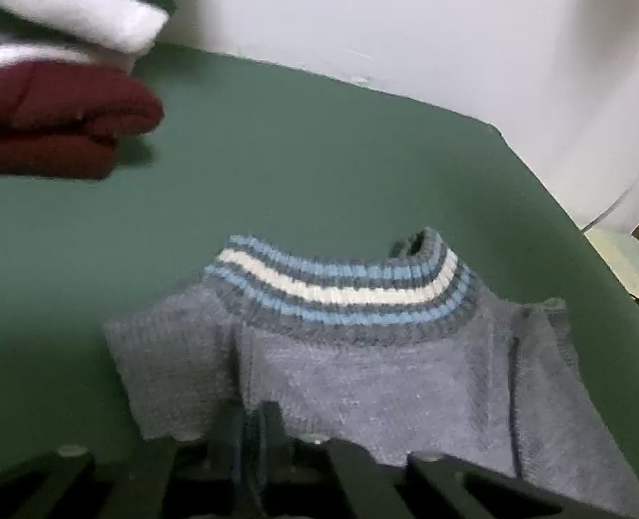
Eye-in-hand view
**Question:** Is pixel (x=269, y=187) nearer the camera than pixel (x=47, y=153), or is it the reverse?
**Answer:** pixel (x=47, y=153)

**Question:** Using depth, how far is pixel (x=402, y=426) from pixel (x=285, y=288)?
**Answer:** around 7.5 cm

**Question:** In three-dimensional space, how far apart are pixel (x=364, y=204) and pixel (x=583, y=124)?
**Answer:** around 62.1 cm

**Question:** Which is the far one, pixel (x=583, y=124) or pixel (x=11, y=179)?
**Answer:** pixel (x=583, y=124)

**Question:** Tell me the distance from the camera to pixel (x=402, y=426).
**Answer:** around 20.4 cm

**Question:** How far off is pixel (x=47, y=153) from pixel (x=269, y=187)?
**Answer:** around 13.2 cm

**Question:** Check whether pixel (x=285, y=288) lies at a greater depth than pixel (x=364, y=204).
**Answer:** no

